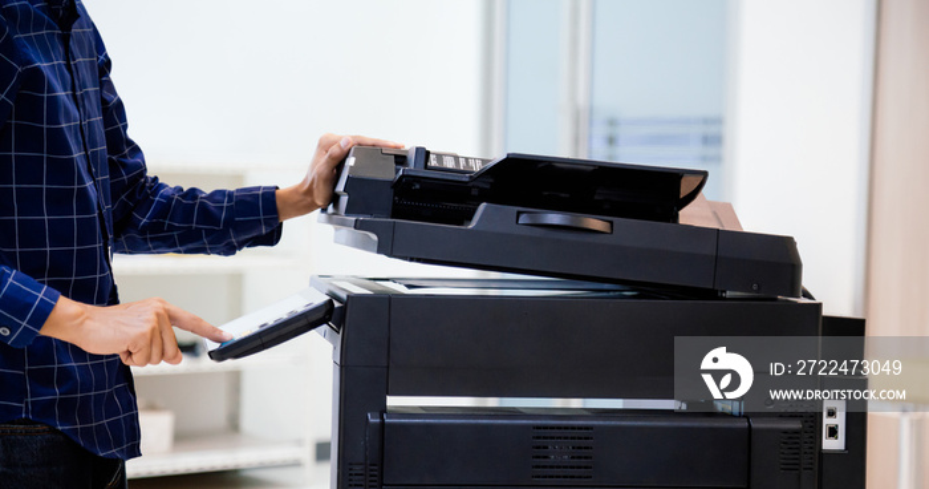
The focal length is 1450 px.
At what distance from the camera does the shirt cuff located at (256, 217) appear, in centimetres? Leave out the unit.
169.5

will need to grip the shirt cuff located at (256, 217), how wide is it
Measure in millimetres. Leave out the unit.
67

